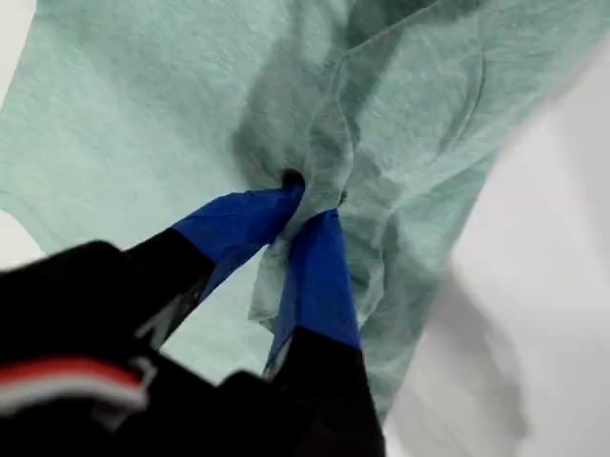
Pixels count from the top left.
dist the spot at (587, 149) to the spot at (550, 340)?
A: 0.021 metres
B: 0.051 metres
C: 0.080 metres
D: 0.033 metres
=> C: 0.080 metres
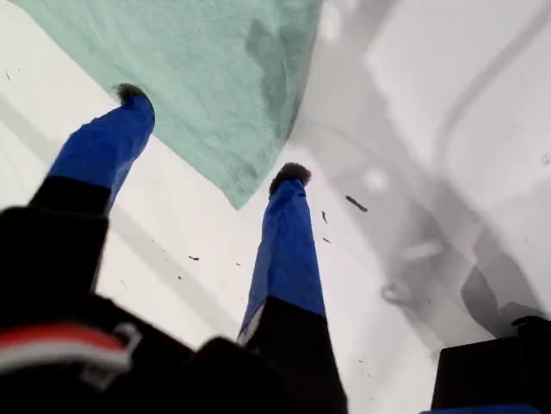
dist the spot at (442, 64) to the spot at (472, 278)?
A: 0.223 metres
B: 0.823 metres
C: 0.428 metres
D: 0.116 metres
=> D: 0.116 metres
